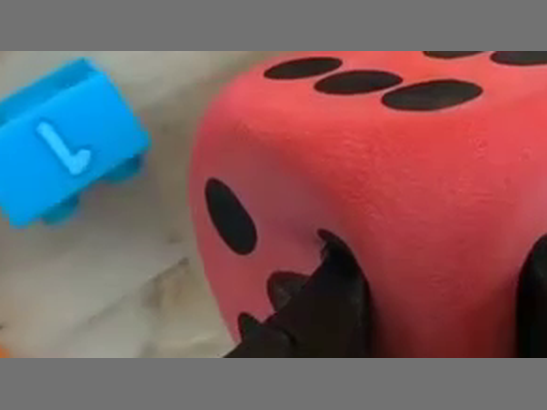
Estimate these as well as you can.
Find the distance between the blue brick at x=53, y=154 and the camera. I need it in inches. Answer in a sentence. The camera sees the blue brick at x=53, y=154 at a depth of 5.2 inches.
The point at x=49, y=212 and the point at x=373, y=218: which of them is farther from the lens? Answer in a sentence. Measured from the camera, the farther of the point at x=49, y=212 and the point at x=373, y=218 is the point at x=49, y=212.
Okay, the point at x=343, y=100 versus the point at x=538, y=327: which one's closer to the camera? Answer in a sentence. Of the point at x=343, y=100 and the point at x=538, y=327, the shallower in depth is the point at x=538, y=327.
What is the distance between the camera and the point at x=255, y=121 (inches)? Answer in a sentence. The distance between the lens and the point at x=255, y=121 is 4.1 inches.
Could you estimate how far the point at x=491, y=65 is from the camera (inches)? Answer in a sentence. The point at x=491, y=65 sits 4.1 inches from the camera.
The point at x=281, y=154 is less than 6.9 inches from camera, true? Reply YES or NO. YES
